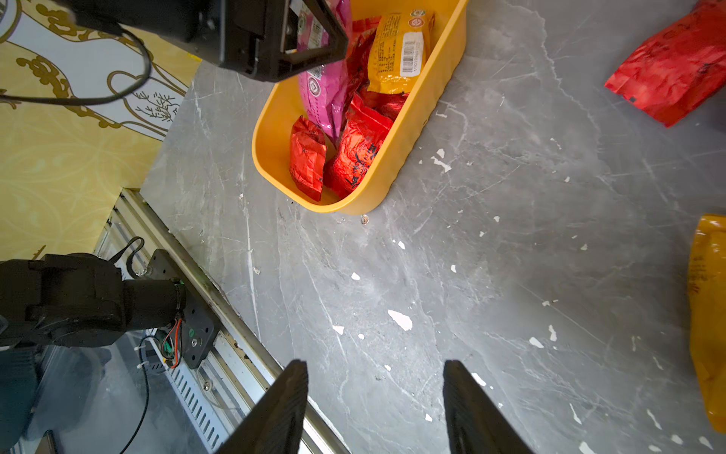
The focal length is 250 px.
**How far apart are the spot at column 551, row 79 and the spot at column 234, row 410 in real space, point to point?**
approx. 18.5 inches

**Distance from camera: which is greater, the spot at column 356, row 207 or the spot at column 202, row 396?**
the spot at column 202, row 396

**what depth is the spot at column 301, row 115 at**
approx. 11.7 inches

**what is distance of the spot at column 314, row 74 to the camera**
approx. 9.0 inches

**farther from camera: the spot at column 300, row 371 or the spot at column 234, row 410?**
the spot at column 234, row 410

